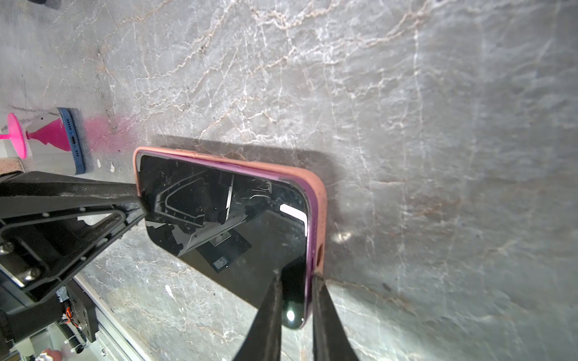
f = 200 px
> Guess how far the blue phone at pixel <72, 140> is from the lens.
8.9 inches.
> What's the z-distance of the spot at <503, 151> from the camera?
2.5 inches.
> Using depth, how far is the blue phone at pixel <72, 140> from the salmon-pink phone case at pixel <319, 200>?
11.6 inches.
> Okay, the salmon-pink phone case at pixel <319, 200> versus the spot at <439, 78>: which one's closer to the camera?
The spot at <439, 78>.
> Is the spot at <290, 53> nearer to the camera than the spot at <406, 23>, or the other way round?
The spot at <406, 23>.
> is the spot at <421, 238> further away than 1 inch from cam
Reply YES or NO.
YES.
